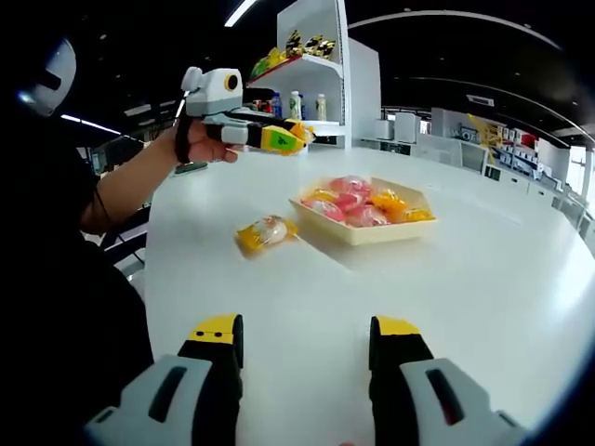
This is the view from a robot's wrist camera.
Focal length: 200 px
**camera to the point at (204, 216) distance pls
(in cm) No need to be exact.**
31 centimetres

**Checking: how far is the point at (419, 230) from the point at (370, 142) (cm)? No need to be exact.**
272 centimetres

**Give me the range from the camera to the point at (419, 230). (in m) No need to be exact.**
0.21 metres

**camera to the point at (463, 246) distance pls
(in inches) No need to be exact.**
8 inches

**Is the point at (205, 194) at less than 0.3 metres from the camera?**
no

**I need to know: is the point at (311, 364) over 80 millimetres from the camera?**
yes

